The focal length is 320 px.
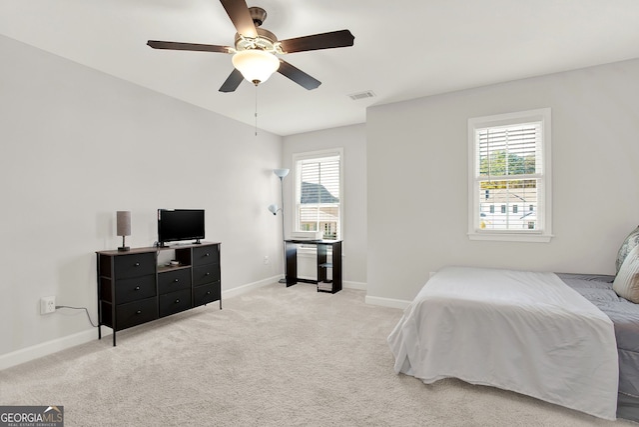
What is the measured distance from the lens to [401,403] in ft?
6.83

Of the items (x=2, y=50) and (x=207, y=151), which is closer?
(x=2, y=50)

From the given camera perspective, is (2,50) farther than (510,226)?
No

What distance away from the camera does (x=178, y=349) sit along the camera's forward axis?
2.92 meters

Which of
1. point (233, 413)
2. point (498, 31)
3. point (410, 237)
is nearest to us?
point (233, 413)

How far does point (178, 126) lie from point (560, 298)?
14.2ft

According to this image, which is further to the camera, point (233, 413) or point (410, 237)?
point (410, 237)

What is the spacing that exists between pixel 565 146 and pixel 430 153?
1346 millimetres

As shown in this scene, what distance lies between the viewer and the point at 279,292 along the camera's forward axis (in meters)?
4.96

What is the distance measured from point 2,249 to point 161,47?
2.13m

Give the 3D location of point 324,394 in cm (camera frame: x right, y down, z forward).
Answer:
(4, 125, 219)

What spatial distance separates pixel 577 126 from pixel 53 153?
16.8 feet

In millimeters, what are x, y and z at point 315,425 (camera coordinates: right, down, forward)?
(-27, 1252, 1873)

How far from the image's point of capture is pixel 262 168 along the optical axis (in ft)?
17.9

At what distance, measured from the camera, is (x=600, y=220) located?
3.14 meters

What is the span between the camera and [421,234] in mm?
4023

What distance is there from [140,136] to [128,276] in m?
1.60

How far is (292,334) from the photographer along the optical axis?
10.7ft

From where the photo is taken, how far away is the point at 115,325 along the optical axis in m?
2.99

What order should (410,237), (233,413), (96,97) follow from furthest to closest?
(410,237)
(96,97)
(233,413)

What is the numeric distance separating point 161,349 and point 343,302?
7.69 feet

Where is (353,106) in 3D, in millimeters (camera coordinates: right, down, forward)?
(472, -1465, 4340)

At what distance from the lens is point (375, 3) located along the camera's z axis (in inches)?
86.8
